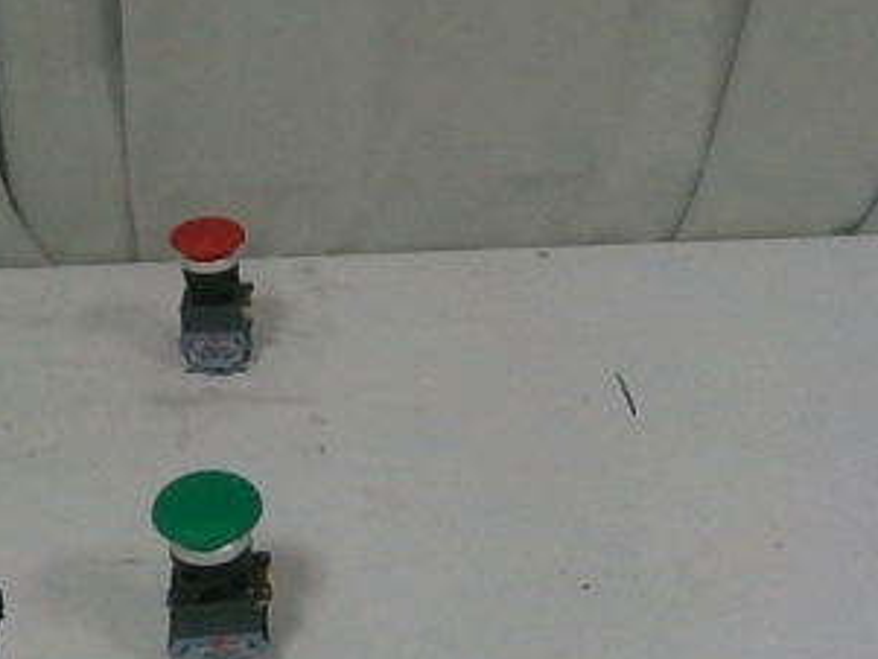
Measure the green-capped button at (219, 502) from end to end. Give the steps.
Actual size ≈ 3.5 cm
Edges: (162, 532), (253, 486)
Apparent size = √((253 − 162)² + (532 − 486)²) = 102 px
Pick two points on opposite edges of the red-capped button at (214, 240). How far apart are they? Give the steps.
Actual size ≈ 3.6 cm
Edges: (170, 240), (243, 240)
Apparent size = 243 − 170 = 73 px
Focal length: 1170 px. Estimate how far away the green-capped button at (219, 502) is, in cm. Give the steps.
Depth = focal length × actual size / apparent size = 1170 × 3.5 / 102 = 40.1 cm
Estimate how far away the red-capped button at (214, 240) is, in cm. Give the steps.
Depth = focal length × actual size / apparent size = 1170 × 3.6 / 73 = 57.7 cm
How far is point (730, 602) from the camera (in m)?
0.461
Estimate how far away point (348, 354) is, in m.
0.623
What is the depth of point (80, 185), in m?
0.678
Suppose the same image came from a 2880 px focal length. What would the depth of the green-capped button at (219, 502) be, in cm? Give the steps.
Depth = focal length × actual size / apparent size = 2880 × 3.5 / 102 = 98.8 cm
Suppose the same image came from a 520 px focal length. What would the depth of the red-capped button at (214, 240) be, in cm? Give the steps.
Depth = focal length × actual size / apparent size = 520 × 3.6 / 73 = 25.6 cm
